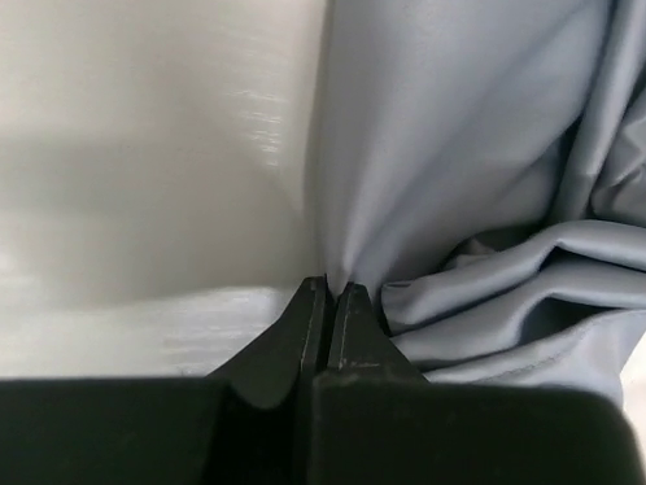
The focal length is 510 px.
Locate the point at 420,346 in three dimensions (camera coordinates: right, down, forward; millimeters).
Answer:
(30, 32, 156)

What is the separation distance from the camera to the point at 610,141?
0.159 m

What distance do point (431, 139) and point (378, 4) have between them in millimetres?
39

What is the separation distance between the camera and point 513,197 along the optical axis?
0.535ft

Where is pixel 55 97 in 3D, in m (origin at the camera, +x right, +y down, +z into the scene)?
(-0.047, -0.026, 0.092)

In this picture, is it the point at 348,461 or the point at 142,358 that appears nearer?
the point at 348,461

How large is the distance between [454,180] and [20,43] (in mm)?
110

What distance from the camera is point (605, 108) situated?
15.2 centimetres

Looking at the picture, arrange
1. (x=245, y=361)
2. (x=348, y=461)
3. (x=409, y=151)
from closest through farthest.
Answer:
1. (x=348, y=461)
2. (x=245, y=361)
3. (x=409, y=151)

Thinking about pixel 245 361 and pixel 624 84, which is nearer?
pixel 245 361

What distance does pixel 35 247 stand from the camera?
0.107 meters

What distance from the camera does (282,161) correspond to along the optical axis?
122 mm

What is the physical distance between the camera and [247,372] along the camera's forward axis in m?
0.083

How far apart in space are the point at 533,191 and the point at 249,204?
0.317ft

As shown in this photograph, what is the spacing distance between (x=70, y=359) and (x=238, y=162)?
0.063 m

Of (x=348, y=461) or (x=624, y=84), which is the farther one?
(x=624, y=84)

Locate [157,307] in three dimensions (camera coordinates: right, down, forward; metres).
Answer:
(-0.041, 0.016, 0.130)

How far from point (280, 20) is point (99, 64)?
0.036m

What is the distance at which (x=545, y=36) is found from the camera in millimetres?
139

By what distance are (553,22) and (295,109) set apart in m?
0.080

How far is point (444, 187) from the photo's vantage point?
0.148m

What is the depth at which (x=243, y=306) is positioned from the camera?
0.143 m

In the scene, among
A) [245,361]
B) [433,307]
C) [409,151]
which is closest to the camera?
[245,361]
